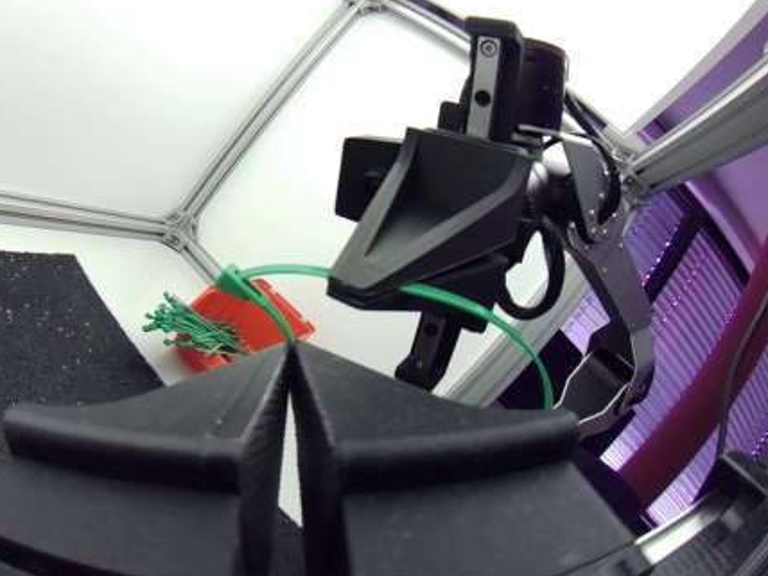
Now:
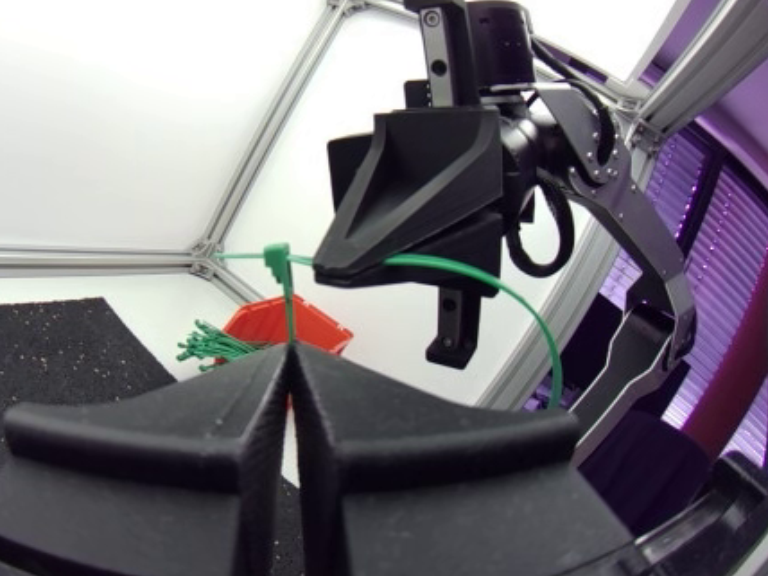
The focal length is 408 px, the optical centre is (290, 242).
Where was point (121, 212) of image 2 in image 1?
[104, 171]
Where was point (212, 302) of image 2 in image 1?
[180, 275]
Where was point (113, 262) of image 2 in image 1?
[87, 220]
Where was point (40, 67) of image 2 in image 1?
[51, 12]
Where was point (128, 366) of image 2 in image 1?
[91, 329]
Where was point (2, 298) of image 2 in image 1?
out of view
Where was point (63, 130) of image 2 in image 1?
[62, 79]
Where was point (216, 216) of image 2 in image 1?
[195, 190]
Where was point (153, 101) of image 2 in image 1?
[156, 65]
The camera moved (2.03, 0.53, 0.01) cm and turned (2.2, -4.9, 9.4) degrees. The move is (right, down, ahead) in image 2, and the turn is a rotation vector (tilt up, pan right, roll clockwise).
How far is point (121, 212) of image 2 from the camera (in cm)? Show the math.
In image 1: (104, 171)
Lens distortion: too large to triangulate
Depth by eye ≈ 72.7 cm
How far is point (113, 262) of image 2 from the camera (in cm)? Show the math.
In image 1: (87, 220)
Lens distortion: too large to triangulate
Depth by eye ≈ 71.6 cm
